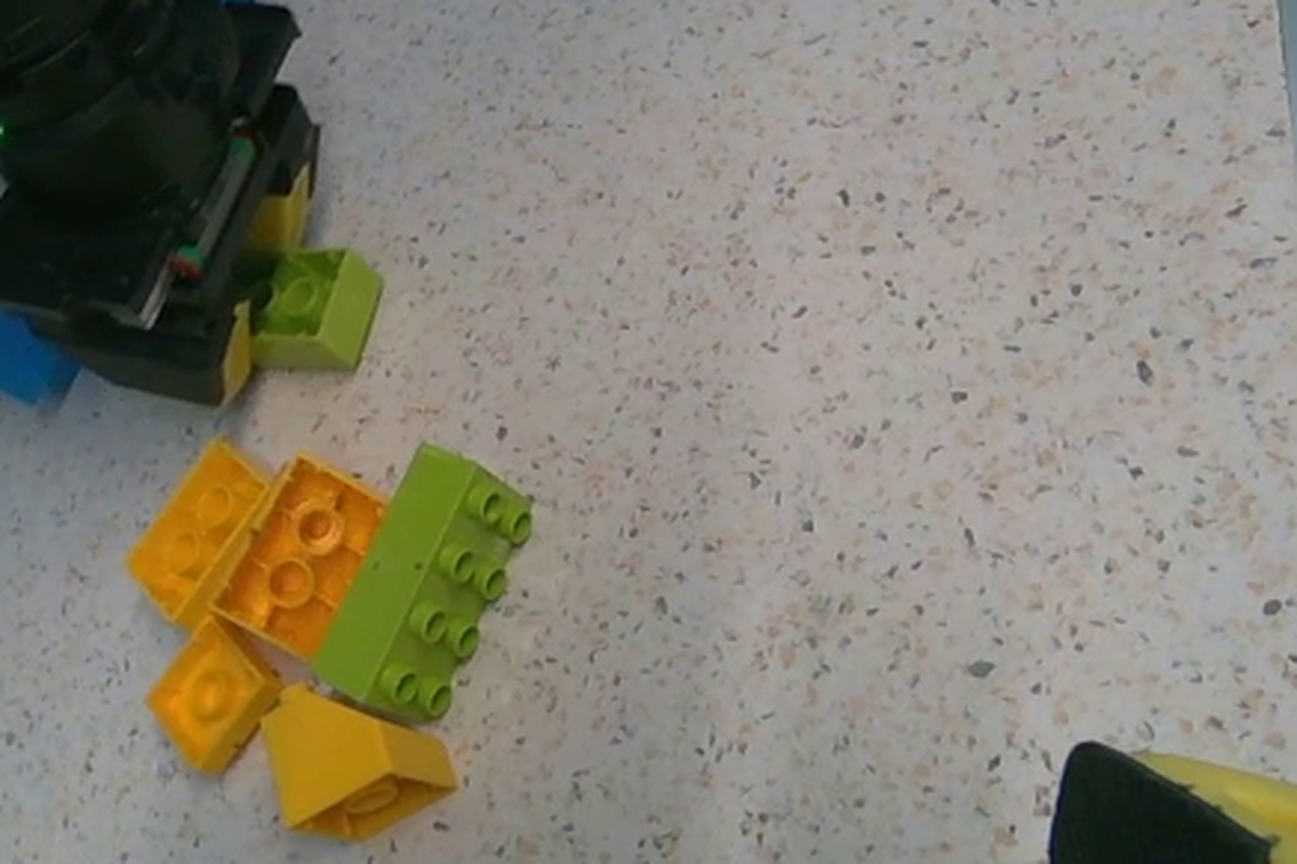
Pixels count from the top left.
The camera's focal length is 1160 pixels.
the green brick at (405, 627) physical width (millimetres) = 33
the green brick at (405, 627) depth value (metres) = 0.278
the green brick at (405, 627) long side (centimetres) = 6.2
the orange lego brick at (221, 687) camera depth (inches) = 12.6
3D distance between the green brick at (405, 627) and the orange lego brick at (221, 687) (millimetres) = 72
